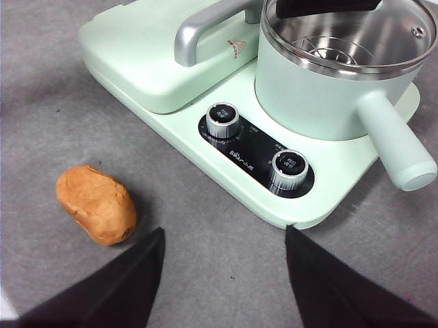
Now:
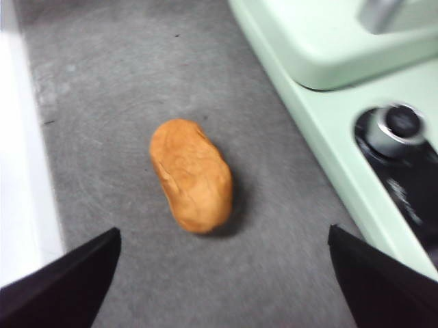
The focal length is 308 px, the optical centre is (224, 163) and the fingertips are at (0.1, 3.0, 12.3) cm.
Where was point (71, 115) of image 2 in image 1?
out of view
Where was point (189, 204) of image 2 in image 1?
[99, 220]
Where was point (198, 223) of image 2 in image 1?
[111, 232]
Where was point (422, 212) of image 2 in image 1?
[253, 162]
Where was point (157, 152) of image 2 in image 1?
[63, 194]
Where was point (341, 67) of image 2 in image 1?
[175, 92]
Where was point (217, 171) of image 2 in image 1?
[114, 190]
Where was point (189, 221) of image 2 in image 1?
[104, 234]
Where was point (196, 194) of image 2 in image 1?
[101, 211]
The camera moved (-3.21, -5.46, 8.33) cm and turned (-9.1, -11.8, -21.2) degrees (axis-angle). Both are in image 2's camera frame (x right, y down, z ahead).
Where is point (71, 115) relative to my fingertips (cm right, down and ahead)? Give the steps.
In image 1: out of view, so can't triangulate
Depth: about 28.9 cm
Right of the camera = (x - centre x) * depth / focal length = (71 - 224) * 28.9 / 308 = -14.4 cm
Down from the camera = (y - centre y) * depth / focal length = (115 - 163) * 28.9 / 308 = -4.5 cm
From the fingertips = (right, down, depth) - fingertips = (-14.4, -4.5, 28.9) - (0.1, 3.0, 12.3) = (-14.5, -7.5, 16.6) cm
Is that point where the fingertips would close? no
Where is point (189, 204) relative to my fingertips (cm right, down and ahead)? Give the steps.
In image 1: (99, 220)
Lens distortion: small
Corrected for the turn = (99, 220) rotated by (9.1, 11.8, 21.2) degrees = (165, 135)
Disparity in y = 135 - 204 = -69 px
Pixels from centre = 135 - 163 = -28 px
Depth = (focal length * move down - pixels from centre * move ahead) / disparity = (308 * (-5.46) - (-28) * 8.33) / (-69) = (-1681.68 - (-233.24)) / (-69) = -1448.44 / (-69) = 21.0 cm
Right of the camera = (x - centre x) * depth / focal length = (189 - 224) * 21.0 / 308 = -2.4 cm
Down from the camera = (y - centre y) * depth / focal length = (204 - 163) * 21.0 / 308 = 2.8 cm
From the fingertips = (right, down, depth) - fingertips = (-2.4, 2.8, 21.0) - (0.1, 3.0, 12.3) = (-2.5, -0.2, 8.7) cm
Is that point where the fingertips would close? no
